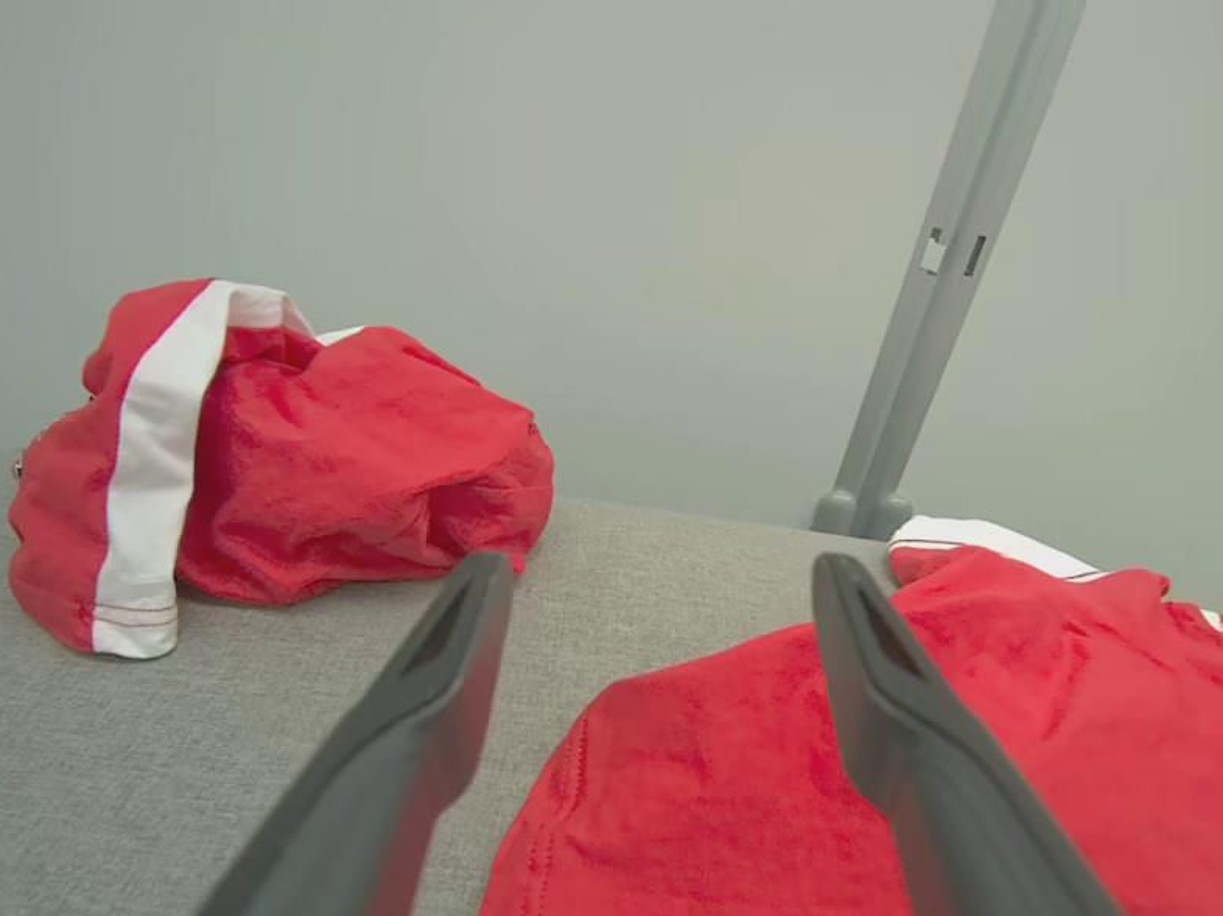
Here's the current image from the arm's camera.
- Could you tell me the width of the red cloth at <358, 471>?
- 12 centimetres
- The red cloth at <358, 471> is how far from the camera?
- 28 centimetres
